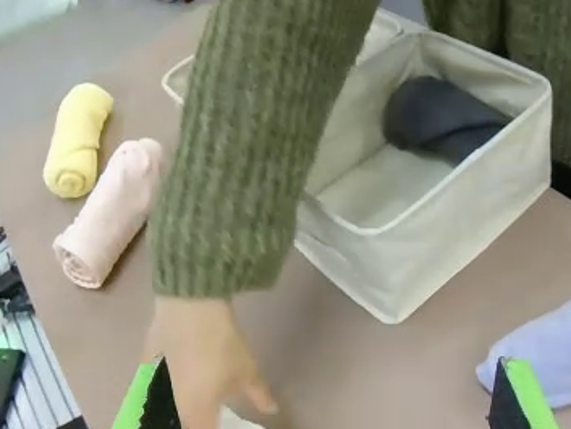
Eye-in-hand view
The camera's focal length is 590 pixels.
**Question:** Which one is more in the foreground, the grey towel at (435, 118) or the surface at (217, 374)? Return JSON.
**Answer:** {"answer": "surface at (217, 374)"}

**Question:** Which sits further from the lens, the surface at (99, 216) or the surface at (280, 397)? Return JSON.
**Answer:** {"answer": "surface at (99, 216)"}

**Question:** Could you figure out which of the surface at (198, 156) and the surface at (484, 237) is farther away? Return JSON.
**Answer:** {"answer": "surface at (484, 237)"}

